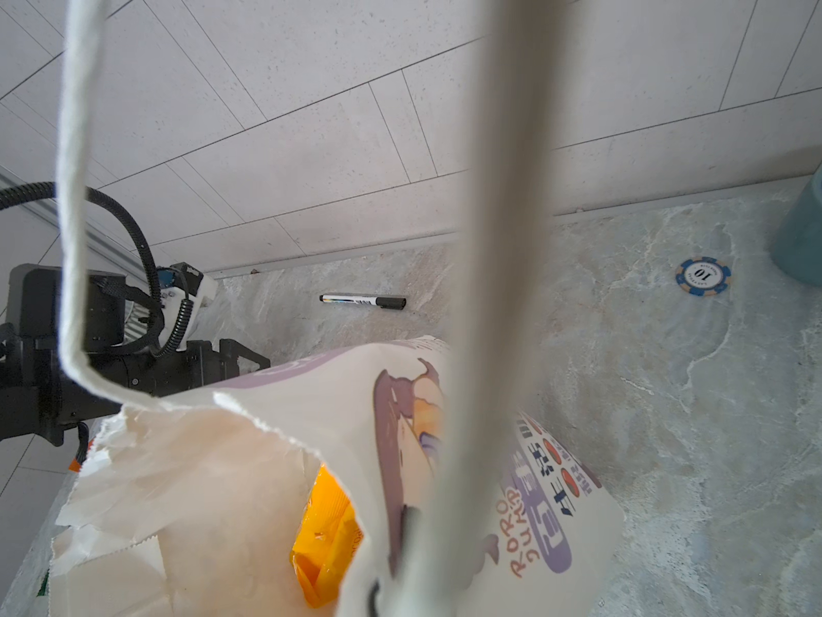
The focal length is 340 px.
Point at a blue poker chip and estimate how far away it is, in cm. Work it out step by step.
Position in the image: (703, 275)
Edge pixels: (703, 256), (703, 295)
Size in pixels = 295 - 256 = 39 px
True size ~ 3.9 cm
Distance from the camera = focal length * true size / size in pixels = 340 * 3.9 / 39 = 34.0 cm
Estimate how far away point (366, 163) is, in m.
0.43
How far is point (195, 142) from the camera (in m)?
0.45
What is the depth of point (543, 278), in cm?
39.4
